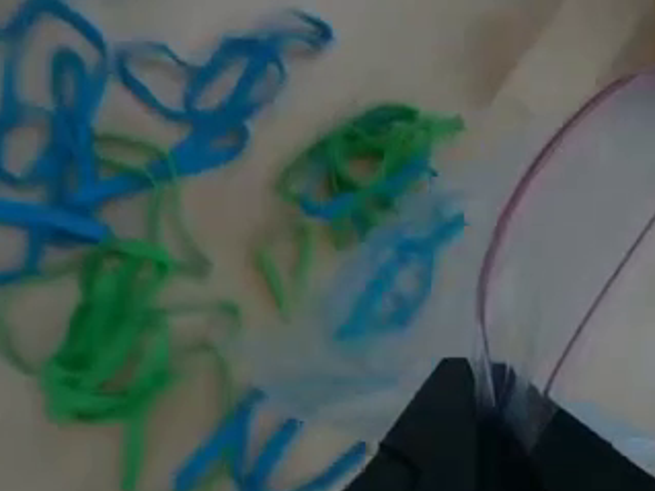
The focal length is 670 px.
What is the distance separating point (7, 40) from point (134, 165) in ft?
0.22

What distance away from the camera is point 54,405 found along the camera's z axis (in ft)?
0.85

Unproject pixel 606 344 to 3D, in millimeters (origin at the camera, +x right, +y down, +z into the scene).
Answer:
(139, 49, 316)

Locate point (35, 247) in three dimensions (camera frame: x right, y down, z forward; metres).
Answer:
(-0.110, 0.001, 0.268)

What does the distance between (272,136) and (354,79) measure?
0.05 meters

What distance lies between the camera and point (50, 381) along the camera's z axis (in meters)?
0.26

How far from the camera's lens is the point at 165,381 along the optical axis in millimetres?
276

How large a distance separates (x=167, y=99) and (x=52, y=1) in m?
0.06

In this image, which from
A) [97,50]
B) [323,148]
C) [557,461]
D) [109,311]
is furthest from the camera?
[323,148]

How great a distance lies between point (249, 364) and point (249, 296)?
29 millimetres

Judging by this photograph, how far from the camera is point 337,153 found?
0.31 metres

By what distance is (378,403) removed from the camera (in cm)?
29.5

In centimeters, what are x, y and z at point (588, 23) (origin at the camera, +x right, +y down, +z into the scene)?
(15.3, -13.0, 37.9)

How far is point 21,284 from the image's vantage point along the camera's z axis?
26.6 cm

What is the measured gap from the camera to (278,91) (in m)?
0.31

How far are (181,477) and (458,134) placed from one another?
0.21m

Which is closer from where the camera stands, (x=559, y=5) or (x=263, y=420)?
(x=263, y=420)

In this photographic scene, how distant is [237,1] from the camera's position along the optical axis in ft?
1.02

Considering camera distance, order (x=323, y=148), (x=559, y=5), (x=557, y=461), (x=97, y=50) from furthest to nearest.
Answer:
(x=559, y=5) → (x=323, y=148) → (x=97, y=50) → (x=557, y=461)

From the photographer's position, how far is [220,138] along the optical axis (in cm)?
29.9

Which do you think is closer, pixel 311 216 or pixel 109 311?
pixel 109 311

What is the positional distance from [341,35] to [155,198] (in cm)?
11.9

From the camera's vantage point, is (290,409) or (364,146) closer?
(290,409)
